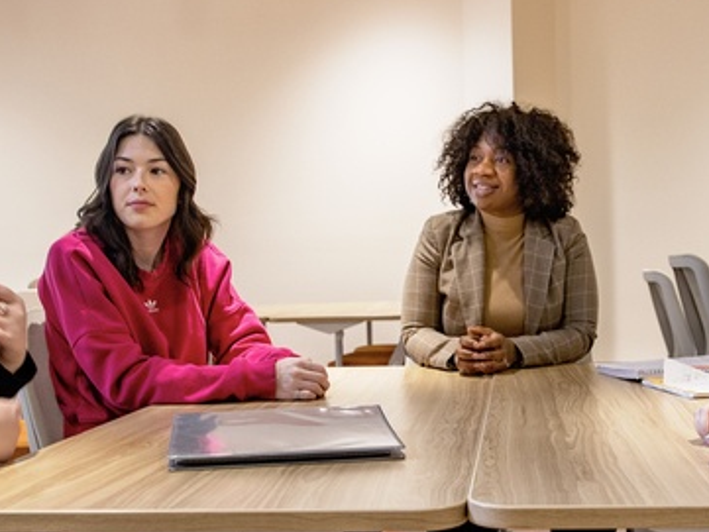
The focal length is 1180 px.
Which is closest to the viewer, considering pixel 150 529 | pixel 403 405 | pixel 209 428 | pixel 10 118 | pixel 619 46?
pixel 150 529

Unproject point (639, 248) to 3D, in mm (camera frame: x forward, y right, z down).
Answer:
(5963, 1459, -92)

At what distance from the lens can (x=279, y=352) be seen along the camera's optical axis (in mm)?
2649

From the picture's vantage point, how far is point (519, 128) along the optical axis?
3134 millimetres

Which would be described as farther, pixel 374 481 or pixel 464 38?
pixel 464 38

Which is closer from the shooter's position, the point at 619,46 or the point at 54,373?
the point at 54,373

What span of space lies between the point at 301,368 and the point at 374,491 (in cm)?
96

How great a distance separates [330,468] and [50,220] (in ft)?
19.3

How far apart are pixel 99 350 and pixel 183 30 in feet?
15.9

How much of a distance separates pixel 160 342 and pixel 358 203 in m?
4.25

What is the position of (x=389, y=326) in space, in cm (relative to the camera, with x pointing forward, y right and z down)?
(671, 20, 35)

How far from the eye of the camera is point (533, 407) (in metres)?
2.09

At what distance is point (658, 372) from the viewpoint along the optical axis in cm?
241

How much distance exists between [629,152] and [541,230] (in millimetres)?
3006

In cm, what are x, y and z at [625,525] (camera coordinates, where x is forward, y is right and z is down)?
(123, 29, 28)

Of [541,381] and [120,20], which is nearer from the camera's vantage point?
[541,381]

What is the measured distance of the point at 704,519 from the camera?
1239mm

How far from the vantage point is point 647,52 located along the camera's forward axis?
5886mm

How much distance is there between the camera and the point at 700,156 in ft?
18.9

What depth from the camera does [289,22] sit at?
6775mm

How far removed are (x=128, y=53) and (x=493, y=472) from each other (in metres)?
5.89

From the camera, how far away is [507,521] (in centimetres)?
127

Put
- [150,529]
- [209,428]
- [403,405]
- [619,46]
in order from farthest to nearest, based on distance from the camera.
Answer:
1. [619,46]
2. [403,405]
3. [209,428]
4. [150,529]
